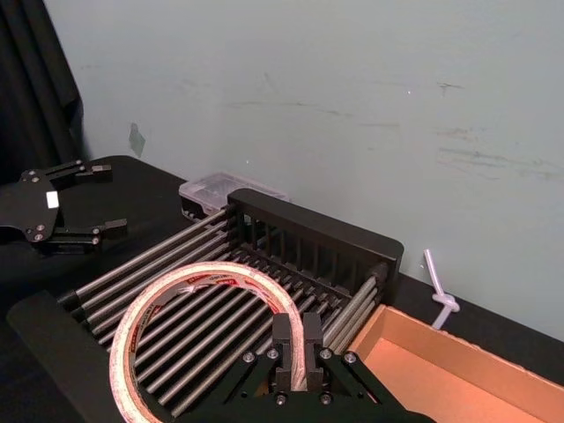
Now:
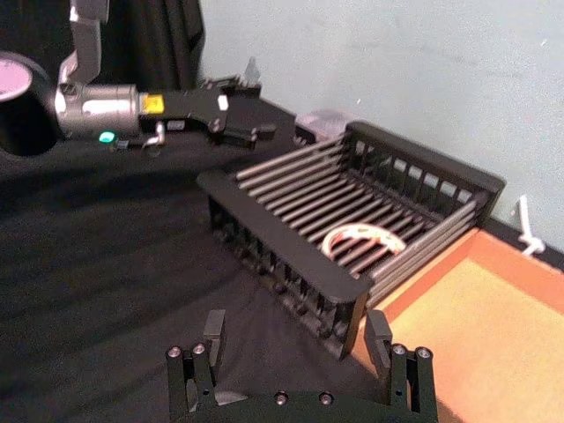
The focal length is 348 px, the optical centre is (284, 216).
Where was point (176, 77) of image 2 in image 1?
[54, 151]
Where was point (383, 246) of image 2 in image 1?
hidden
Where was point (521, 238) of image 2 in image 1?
[434, 297]
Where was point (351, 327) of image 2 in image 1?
out of view
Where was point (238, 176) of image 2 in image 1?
[80, 292]
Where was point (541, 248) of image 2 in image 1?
[456, 308]
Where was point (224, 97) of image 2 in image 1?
[53, 193]
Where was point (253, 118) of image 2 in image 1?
[137, 191]
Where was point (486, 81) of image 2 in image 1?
[366, 133]
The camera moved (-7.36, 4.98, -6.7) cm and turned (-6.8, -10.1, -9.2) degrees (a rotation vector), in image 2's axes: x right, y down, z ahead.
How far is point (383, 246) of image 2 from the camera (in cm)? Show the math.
Match in image 1: hidden, so can't triangulate
Depth by eye ≈ 40.3 cm
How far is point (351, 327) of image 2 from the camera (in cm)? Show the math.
Match in image 1: out of view, so can't triangulate
Depth by eye ≈ 26.7 cm
